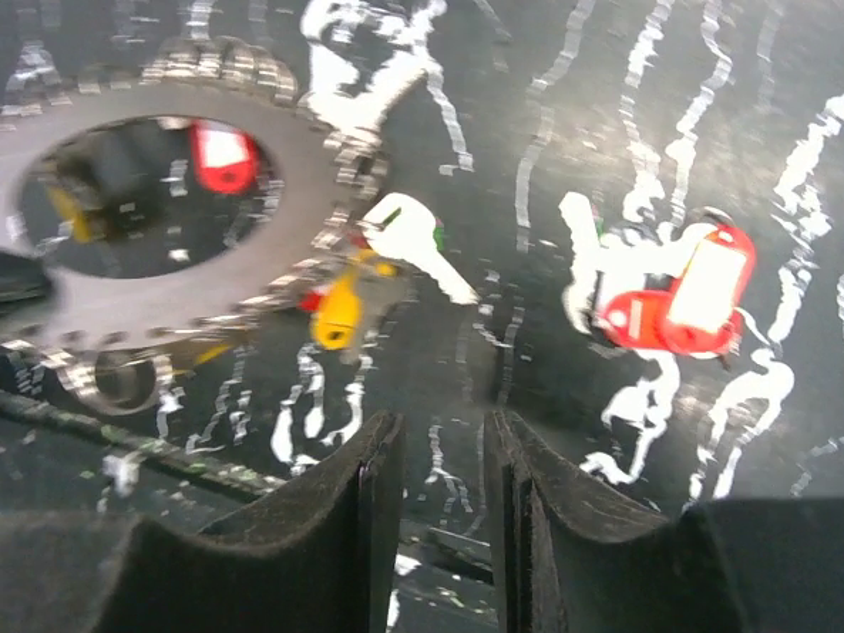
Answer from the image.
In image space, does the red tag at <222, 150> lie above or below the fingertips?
The red tag at <222, 150> appears above the fingertips in the picture.
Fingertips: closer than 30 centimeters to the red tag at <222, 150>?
yep
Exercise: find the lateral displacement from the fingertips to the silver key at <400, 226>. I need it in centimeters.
About 1.3 centimeters to the left, I think.
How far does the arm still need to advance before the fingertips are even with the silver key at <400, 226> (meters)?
The silver key at <400, 226> is 0.104 meters ahead.
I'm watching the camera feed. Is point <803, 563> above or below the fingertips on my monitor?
Point <803, 563> appears below the fingertips in the photo.
